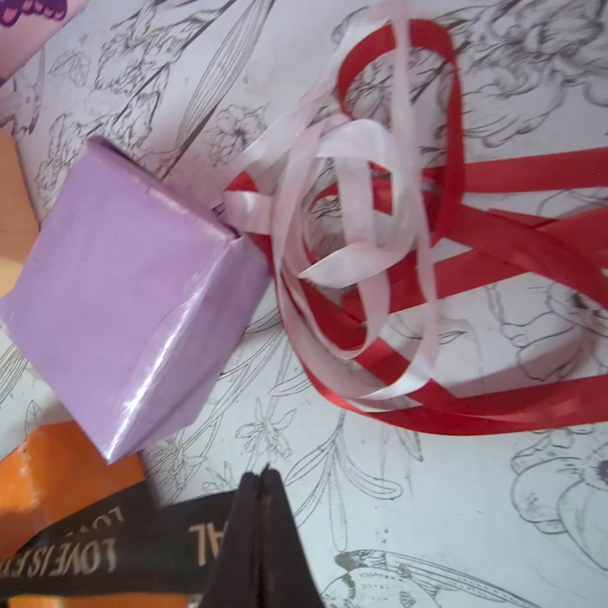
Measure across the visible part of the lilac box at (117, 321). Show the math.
Physical span ≈ 13.1 cm
Edge pixels: (68, 409), (188, 197)
Apparent span = sqrt((188 - 68)^2 + (409 - 197)^2) = 244 px
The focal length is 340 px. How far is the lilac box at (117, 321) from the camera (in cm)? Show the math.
Distance = focal length * physical span / apparent span = 340 * 13.1 / 244 = 18.3 cm
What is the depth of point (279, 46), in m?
0.266
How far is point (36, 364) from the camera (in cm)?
21.1
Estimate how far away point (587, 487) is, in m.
0.164
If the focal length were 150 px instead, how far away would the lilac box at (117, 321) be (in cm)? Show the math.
Distance = focal length * physical span / apparent span = 150 * 13.1 / 244 = 8.1 cm
